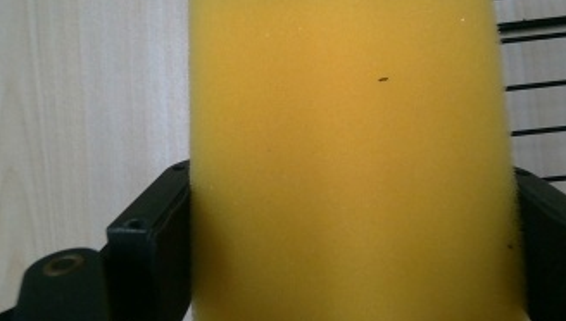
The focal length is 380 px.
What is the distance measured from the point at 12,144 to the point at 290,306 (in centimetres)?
18.0

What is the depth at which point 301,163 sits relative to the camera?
7.6 cm

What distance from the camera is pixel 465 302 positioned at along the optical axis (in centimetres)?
7.3

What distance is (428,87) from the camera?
7.0 centimetres

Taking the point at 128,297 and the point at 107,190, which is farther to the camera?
the point at 107,190

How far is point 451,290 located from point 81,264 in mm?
68

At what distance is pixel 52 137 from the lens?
0.189 metres

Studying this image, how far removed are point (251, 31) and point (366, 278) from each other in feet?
0.178

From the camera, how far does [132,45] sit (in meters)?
0.187

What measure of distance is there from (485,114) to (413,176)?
0.018 metres

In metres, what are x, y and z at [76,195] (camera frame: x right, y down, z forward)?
(-0.098, 0.017, 0.185)

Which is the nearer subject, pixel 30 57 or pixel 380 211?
pixel 380 211

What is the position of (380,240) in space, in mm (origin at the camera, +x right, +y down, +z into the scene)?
(20, 16, 75)

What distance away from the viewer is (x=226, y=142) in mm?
75

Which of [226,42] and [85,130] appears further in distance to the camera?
[85,130]

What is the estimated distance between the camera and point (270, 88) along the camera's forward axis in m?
0.075

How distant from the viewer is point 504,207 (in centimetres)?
7.5

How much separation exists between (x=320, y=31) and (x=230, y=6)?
0.018 m

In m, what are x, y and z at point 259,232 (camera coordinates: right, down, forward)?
(-0.004, 0.014, 0.075)

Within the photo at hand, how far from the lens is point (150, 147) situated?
0.183 metres
